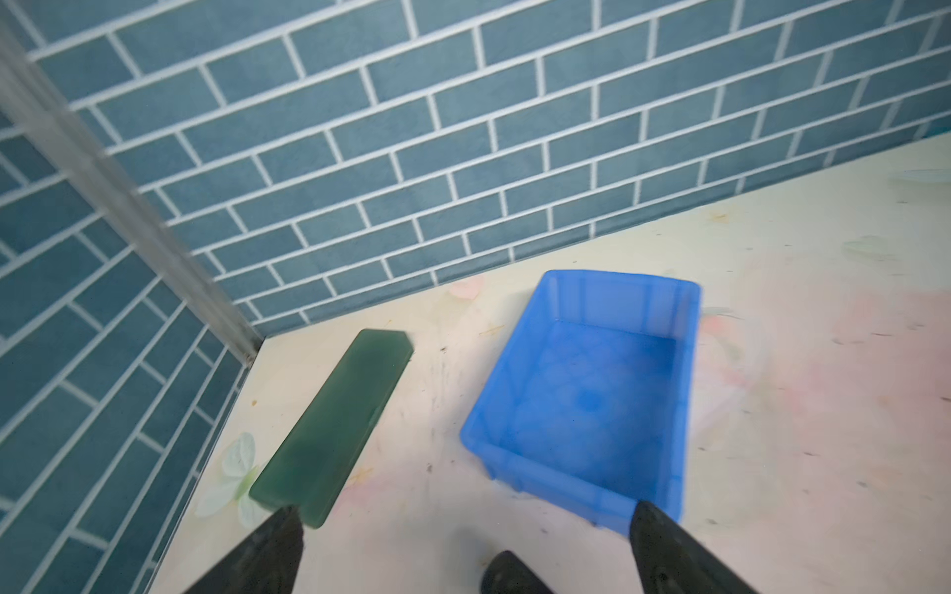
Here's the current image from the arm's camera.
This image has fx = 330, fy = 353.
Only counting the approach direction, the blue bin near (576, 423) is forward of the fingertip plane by six inches.
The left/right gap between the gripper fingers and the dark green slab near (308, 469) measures five inches to the left.
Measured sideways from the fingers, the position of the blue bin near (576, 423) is four inches to the right.
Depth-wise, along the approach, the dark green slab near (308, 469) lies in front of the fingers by six inches.
